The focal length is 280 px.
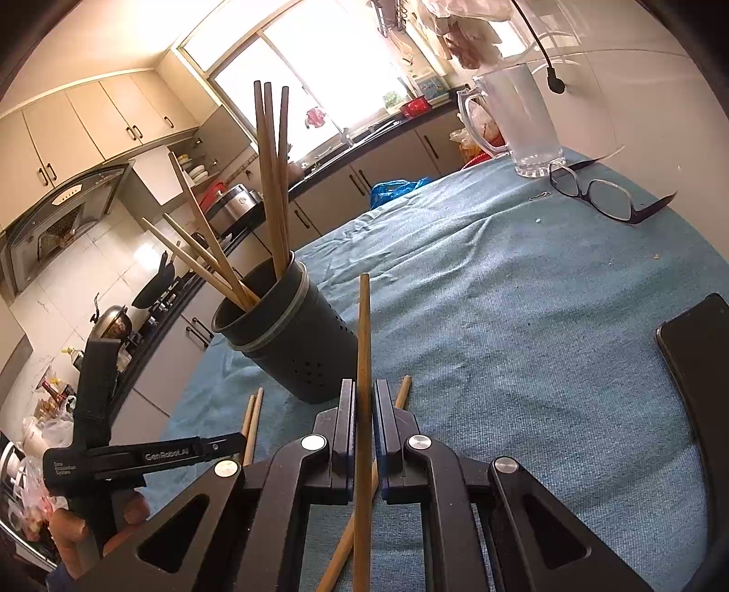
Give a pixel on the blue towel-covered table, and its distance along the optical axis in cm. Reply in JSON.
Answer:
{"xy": [524, 328], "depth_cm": 15.9}

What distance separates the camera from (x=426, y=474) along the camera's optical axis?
0.220 feet

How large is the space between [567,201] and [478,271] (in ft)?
0.455

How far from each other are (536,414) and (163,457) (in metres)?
0.216

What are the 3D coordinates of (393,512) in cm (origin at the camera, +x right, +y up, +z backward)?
(1.8, -10.7, -12.3)

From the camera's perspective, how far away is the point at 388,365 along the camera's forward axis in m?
0.209

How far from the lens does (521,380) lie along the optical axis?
0.452 ft

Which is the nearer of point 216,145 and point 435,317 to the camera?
point 435,317

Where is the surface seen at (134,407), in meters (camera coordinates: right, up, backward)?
(-0.796, -0.329, -0.710)

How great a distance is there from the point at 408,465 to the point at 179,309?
1222mm

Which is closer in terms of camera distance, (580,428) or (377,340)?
(580,428)

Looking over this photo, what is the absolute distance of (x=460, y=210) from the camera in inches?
12.67

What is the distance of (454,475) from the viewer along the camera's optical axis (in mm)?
61

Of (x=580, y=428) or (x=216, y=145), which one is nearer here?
(x=580, y=428)

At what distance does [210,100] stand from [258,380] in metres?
2.247

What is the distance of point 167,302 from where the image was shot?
114.9 centimetres

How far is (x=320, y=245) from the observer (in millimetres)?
521

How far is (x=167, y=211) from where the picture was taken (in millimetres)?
1493
